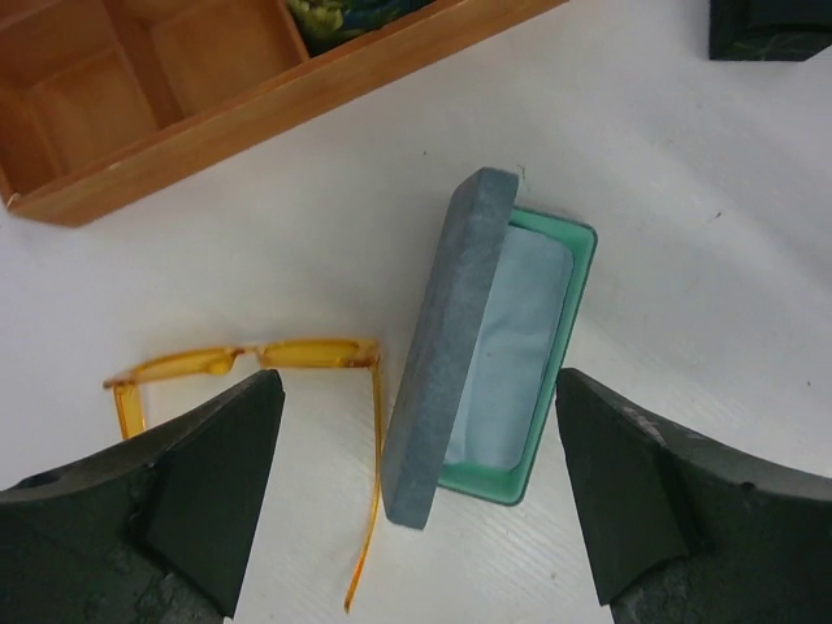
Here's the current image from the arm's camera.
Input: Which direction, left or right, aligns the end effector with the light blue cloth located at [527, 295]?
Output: Right.
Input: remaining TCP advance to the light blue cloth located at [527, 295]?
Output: 4.3 inches.
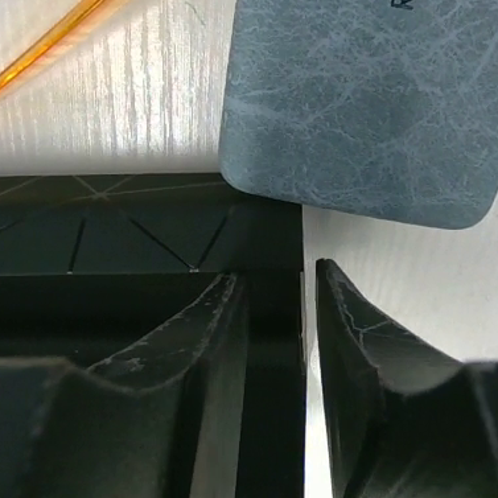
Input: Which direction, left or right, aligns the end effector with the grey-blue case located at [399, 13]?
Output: Right.
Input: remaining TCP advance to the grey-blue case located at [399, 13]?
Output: 0.5 inches.
